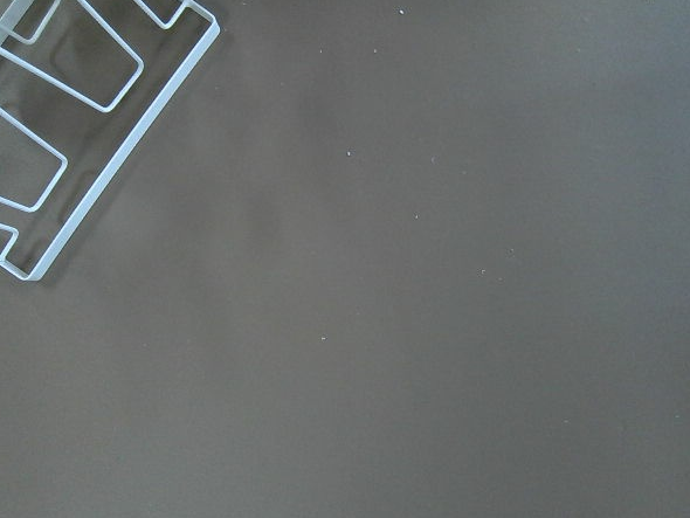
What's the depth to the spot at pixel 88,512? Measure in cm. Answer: 35.9
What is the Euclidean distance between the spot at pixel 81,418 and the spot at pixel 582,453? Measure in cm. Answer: 34.0
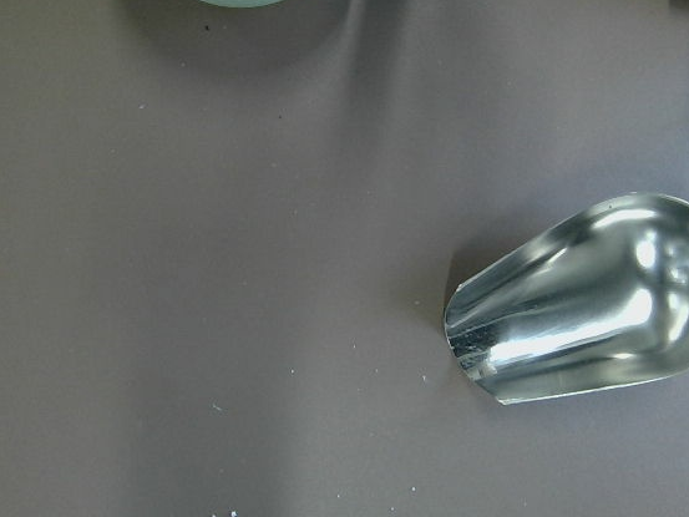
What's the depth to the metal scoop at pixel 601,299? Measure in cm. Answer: 30.3
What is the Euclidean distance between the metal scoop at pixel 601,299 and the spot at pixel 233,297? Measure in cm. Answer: 20.0
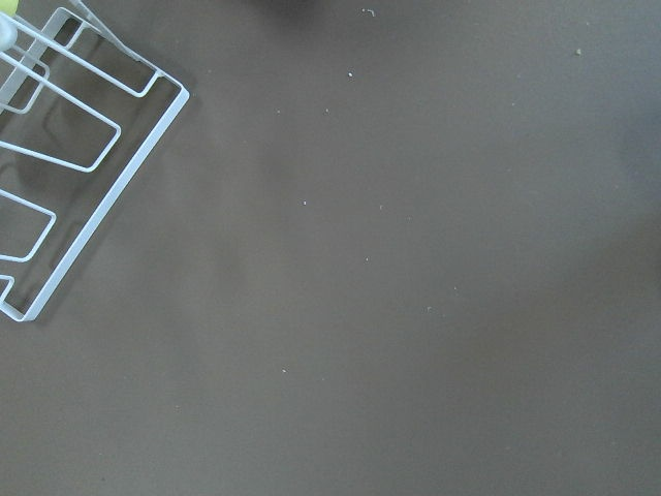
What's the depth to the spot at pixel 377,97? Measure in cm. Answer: 37.4
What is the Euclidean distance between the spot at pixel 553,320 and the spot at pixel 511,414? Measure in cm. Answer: 7.6
